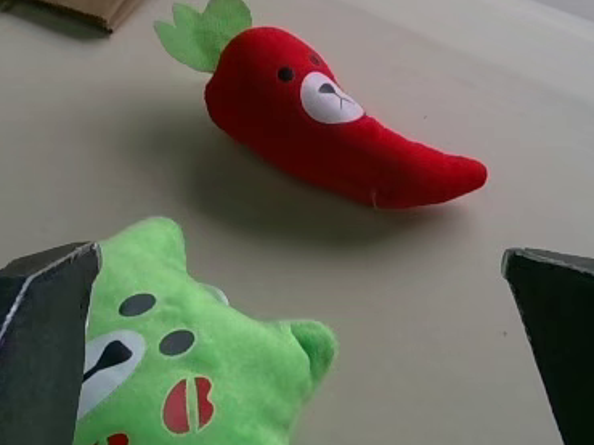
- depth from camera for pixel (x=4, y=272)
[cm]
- From where the picture was taken, pixel (x=4, y=272) is about 8.0 cm away.
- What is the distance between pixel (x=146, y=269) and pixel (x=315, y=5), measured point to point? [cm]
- The direct distance between pixel (x=146, y=269) and pixel (x=315, y=5) works out to 16.6 cm.
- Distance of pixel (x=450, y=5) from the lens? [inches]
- The distance from the camera to pixel (x=450, y=5) is 11.5 in.
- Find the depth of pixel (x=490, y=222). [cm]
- The z-distance from the camera to pixel (x=490, y=222) is 22.3 cm.
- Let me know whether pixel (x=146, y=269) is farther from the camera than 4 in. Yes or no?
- yes
